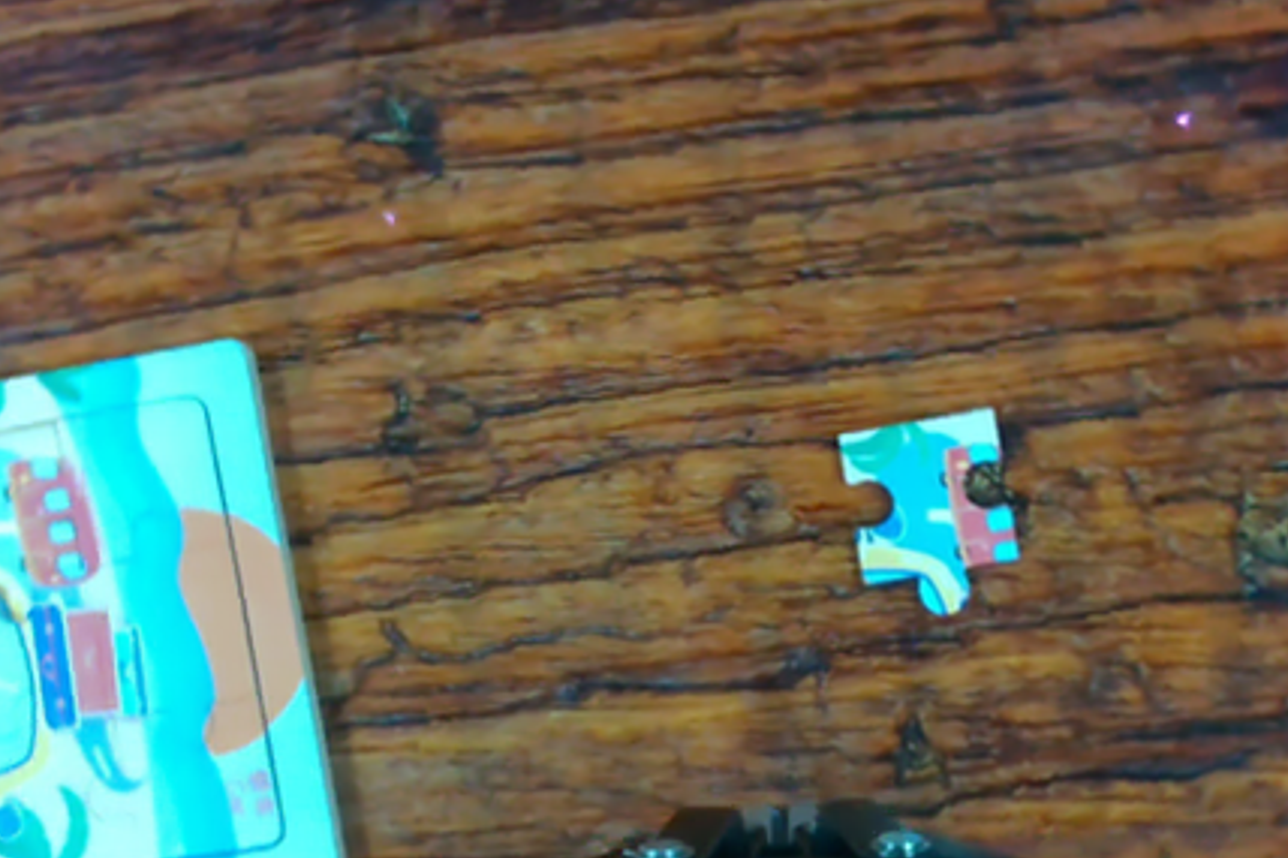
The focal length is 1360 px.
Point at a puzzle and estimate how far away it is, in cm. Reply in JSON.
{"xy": [943, 534], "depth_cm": 35.7}
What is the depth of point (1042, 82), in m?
0.352
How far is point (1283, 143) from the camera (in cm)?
34.9
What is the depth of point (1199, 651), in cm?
35.6
